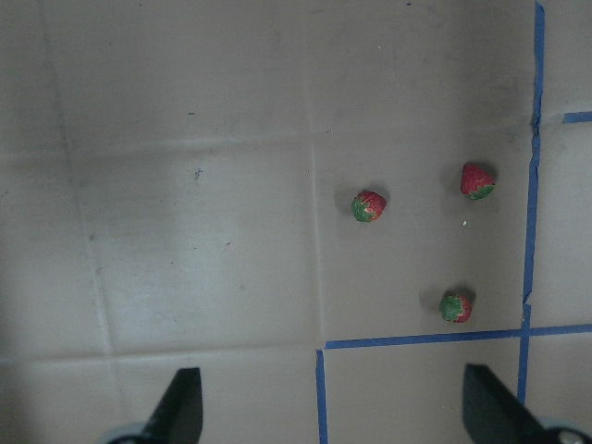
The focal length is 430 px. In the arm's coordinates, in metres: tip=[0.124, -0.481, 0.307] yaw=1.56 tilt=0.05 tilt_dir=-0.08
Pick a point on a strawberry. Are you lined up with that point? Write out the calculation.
Strawberry: pixel (477, 182)
Where the gripper would land: (312, 231)
Error right in the picture ≈ 0.164 m
Error up in the picture ≈ 0.051 m
Picture right, in the arm's axes = (cos(yaw), sin(yaw)) = (cos(1.56), sin(1.56)) = (0.011, 1.000)
Picture up, in the arm's axes = (-sin(yaw), cos(yaw)) = (-1.000, 0.011)
Move = error right × picture right + error up × picture up = 0.164 × (0.011, 1.000) + 0.051 × (-1.000, 0.011) = (-0.049, 0.165) m
Goal = tip + move = (0.124, -0.481) + (-0.049, 0.165) = (0.075, -0.316) m
Distance to move = √((-0.049)² + 0.165²) = 0.172 m
Lined up (within 0.02 m)? 0.172 ≥ 0.02, so no
